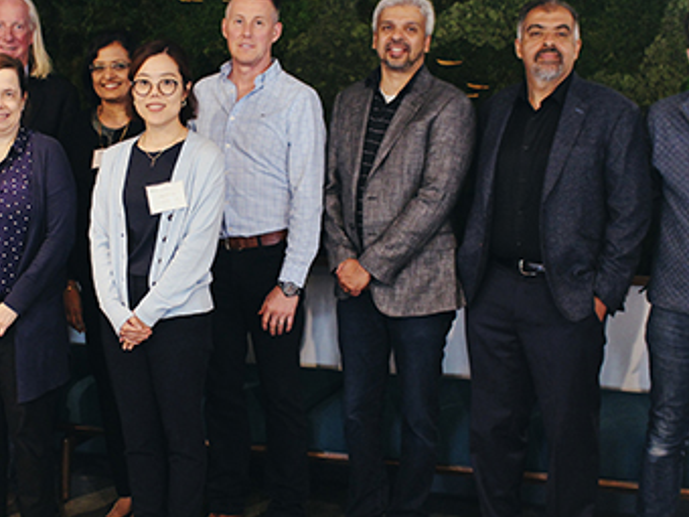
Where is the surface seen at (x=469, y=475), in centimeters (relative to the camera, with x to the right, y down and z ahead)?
(48, 84, 431)

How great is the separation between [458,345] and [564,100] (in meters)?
1.51

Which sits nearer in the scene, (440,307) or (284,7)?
(440,307)

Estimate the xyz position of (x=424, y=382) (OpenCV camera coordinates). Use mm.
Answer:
(254, 400, 3590)

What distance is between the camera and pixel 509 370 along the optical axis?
11.7 ft

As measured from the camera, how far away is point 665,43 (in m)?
4.36

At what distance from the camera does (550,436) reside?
355 centimetres

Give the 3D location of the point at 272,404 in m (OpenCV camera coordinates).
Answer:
(-0.25, 0.50, 3.72)

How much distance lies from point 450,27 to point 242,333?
64.0 inches

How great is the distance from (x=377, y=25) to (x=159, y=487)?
1658 millimetres

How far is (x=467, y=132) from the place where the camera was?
358cm

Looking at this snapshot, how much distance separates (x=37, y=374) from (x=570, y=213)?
1.71 m

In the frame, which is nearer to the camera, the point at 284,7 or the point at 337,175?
the point at 337,175

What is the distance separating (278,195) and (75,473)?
1.81 metres

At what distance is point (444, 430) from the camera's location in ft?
13.9

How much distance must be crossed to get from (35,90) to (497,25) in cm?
185

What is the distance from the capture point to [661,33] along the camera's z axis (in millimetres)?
4357

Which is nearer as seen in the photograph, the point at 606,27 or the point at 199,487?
the point at 199,487

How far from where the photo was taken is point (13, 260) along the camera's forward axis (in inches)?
131

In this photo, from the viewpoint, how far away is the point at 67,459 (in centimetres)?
422

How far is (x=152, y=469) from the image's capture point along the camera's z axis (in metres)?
3.40
